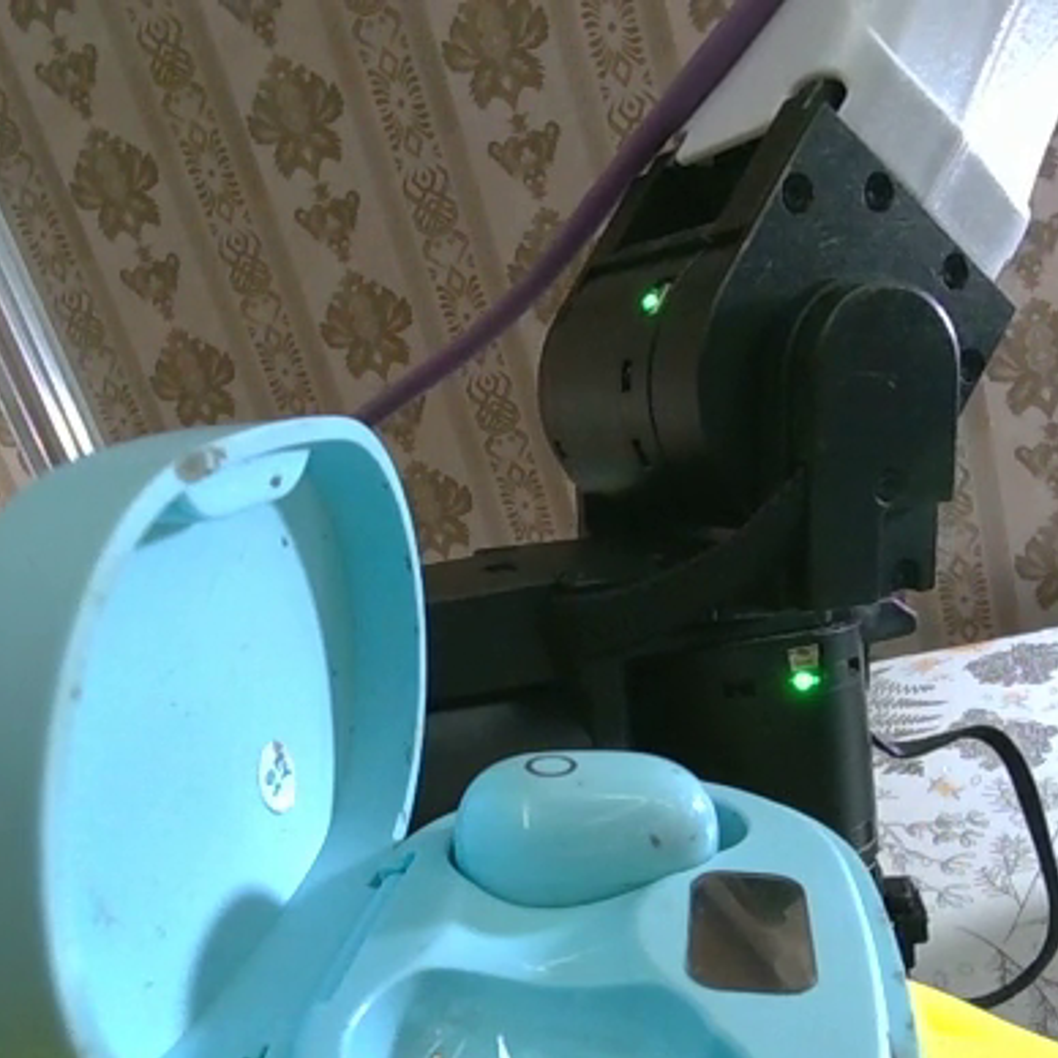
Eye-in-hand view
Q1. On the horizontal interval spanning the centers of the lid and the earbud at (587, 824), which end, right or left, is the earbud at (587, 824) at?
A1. Right.

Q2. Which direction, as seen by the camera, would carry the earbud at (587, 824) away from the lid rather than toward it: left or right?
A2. Right.

